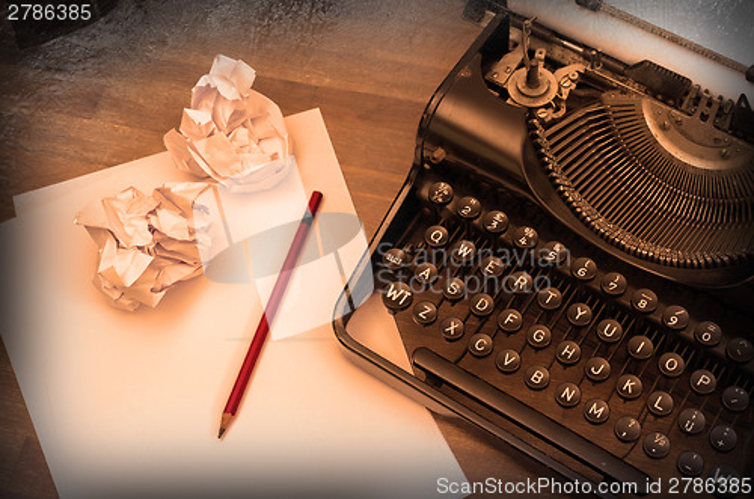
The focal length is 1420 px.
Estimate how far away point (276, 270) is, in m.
0.903
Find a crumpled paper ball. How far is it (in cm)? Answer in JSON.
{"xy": [147, 241], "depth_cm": 86.1}
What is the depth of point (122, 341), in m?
0.881
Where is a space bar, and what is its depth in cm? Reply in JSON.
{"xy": [528, 419], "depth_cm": 81.4}
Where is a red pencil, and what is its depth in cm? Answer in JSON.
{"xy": [269, 314], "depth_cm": 88.6}
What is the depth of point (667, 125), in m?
0.827
